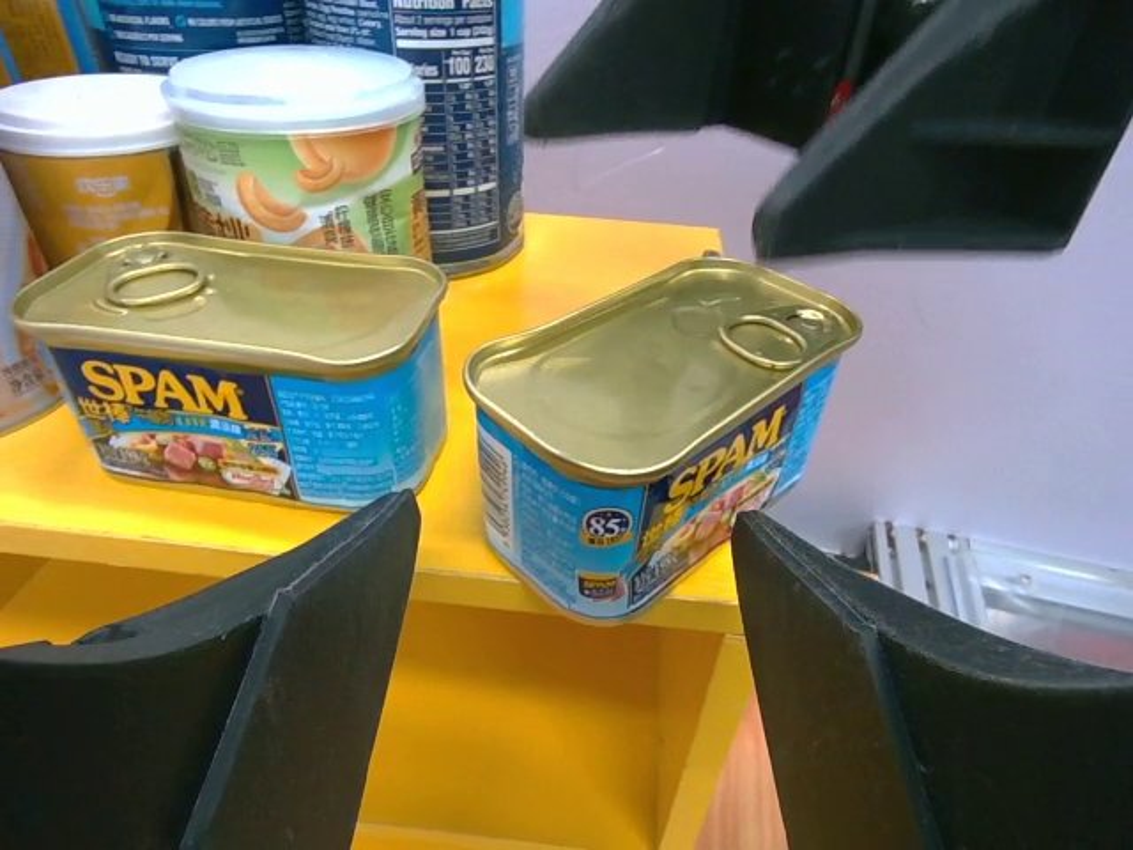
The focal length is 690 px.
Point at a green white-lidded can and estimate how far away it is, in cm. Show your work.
Pixel: (296, 133)
Edges: (181, 152), (420, 152)
Size in the image = 420 − 181 = 239 px
Actual size ≈ 6.8 cm
Distance from the camera = focal length × actual size ÷ size in the image = 690 × 6.8 ÷ 239 = 19.6 cm
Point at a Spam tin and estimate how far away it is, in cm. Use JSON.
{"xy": [225, 367], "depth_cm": 15.7}
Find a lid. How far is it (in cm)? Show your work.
Pixel: (280, 87)
Edges: (163, 88), (422, 88)
Size in the image = 422 − 163 = 259 px
Actual size ≈ 7.2 cm
Distance from the camera = focal length × actual size ÷ size in the image = 690 × 7.2 ÷ 259 = 19.2 cm
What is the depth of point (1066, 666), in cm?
7.0
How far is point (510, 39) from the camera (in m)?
0.254
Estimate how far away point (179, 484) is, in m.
0.183
